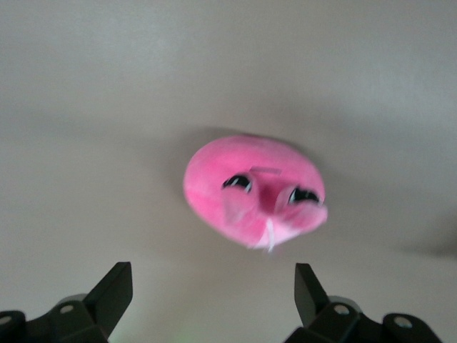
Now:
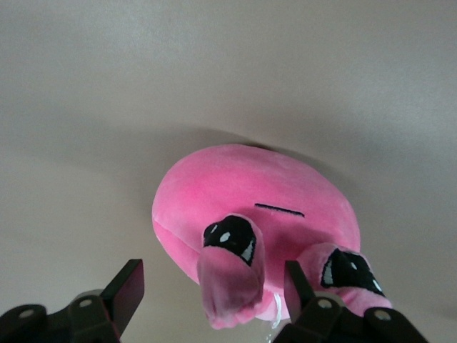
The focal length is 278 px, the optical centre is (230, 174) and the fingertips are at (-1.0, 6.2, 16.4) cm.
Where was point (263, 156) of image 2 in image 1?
[255, 140]
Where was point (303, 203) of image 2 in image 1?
[279, 165]
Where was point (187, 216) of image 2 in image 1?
[210, 180]
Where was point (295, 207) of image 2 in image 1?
[274, 168]
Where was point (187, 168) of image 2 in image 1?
[206, 152]
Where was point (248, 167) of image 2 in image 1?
[246, 147]
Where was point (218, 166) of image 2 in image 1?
[227, 148]
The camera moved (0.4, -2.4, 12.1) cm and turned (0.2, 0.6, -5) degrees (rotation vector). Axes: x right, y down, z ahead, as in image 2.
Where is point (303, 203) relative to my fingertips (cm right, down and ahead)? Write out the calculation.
Same point in image 1: (279, 165)
Lens distortion: small
Corrected for the turn = (279, 165) rotated by (-0.2, -0.6, 5) degrees = (277, 170)
Disparity in y = 170 - 203 = -33 px
Pixels from centre = 170 - 174 = -4 px
Depth = (focal length · move down - pixels from centre · move ahead) / disparity = (278 · (-2.4) - (-4) · 12.1) / (-33) = (-667.2 - (-48.4)) / (-33) = -618.8 / (-33) = 18.8 cm
Right of the camera = (x - centre x) · depth / focal length = (303 - 230) · 18.8 / 278 = 4.9 cm
Down from the camera = (y - centre y) · depth / focal length = (203 - 174) · 18.8 / 278 = 2.0 cm
Offset = (right, down, depth) - fingertips = (4.9, 2.0, 18.8) - (-1.0, 6.2, 16.4) = (5.9, -4.2, 2.4) cm
Between the fingers? no
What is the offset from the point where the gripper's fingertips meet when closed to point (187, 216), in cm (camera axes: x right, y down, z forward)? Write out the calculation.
Same point in image 1: (210, 180)
Lens distortion: small
Corrected for the turn = (210, 180) rotated by (-0.2, -0.6, 5) degrees = (207, 179)
Disparity in y = 179 - 216 = -37 px
Pixels from centre = 179 - 174 = 5 px
Depth = (focal length · move down - pixels from centre · move ahead) / disparity = (278 · (-2.4) - 5 · 12.1) / (-37) = (-667.2 - 60.5) / (-37) = -727.7 / (-37) = 19.7 cm
Right of the camera = (x - centre x) · depth / focal length = (187 - 230) · 19.7 / 278 = -3.0 cm
Down from the camera = (y - centre y) · depth / focal length = (216 - 174) · 19.7 / 278 = 3.0 cm
Offset = (right, down, depth) - fingertips = (-3.0, 3.0, 19.7) - (-1.0, 6.2, 16.4) = (-2.0, -3.2, 3.3) cm
Between the fingers? no
